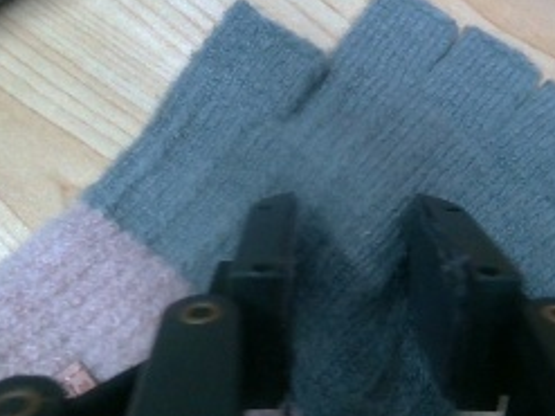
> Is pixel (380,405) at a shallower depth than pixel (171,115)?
Yes
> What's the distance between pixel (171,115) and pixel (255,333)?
0.070m
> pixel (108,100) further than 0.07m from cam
Yes
